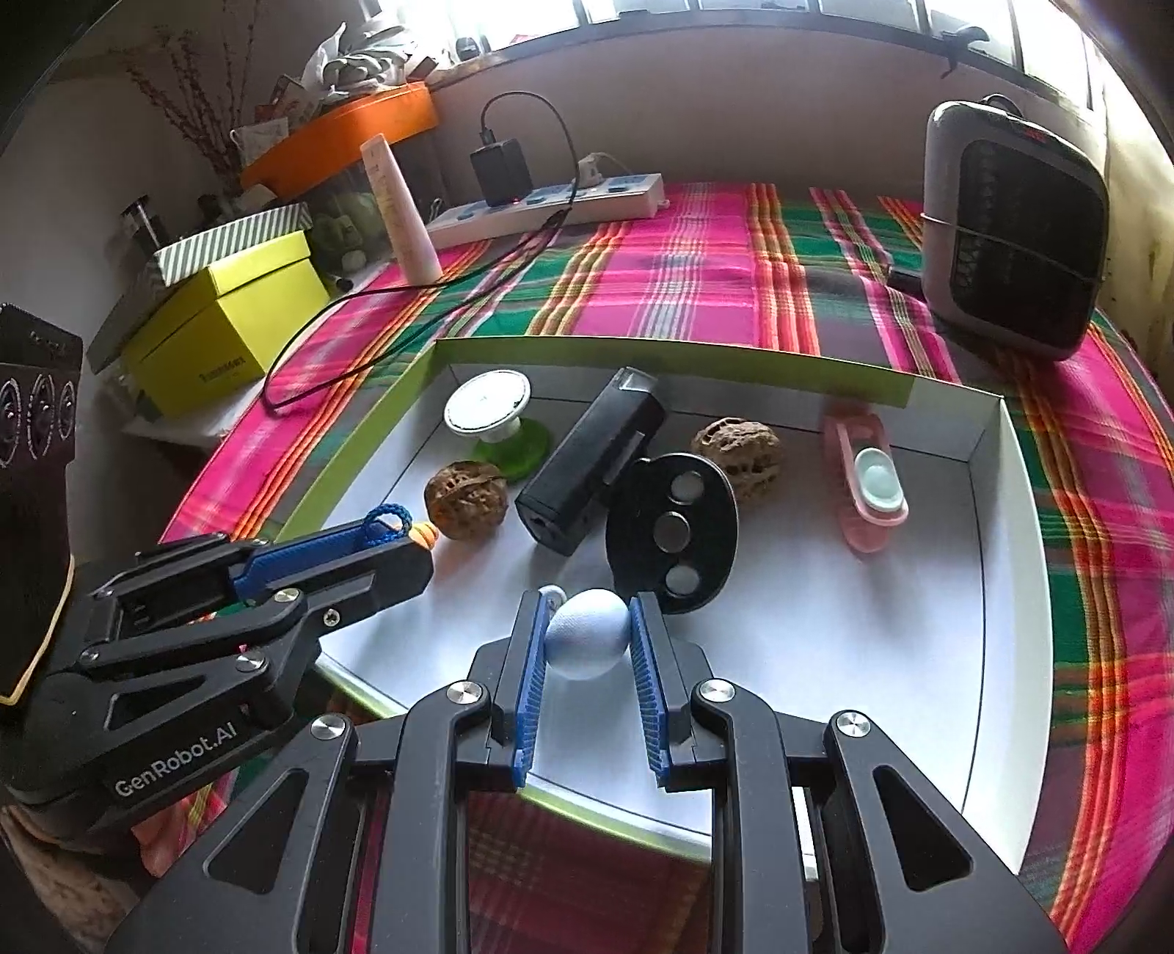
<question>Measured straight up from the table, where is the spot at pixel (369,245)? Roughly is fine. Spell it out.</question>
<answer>two centimetres</answer>
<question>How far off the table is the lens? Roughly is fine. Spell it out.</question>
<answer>thirteen centimetres</answer>
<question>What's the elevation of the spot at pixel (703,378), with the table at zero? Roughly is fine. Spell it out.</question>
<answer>two centimetres</answer>
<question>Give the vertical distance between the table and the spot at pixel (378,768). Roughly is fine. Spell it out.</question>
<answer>six centimetres</answer>
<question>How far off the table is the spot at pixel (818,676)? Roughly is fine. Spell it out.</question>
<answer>zero centimetres</answer>
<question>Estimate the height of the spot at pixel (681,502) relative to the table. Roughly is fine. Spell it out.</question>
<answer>three centimetres</answer>
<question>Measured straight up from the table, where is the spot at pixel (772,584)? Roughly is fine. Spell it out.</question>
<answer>zero centimetres</answer>
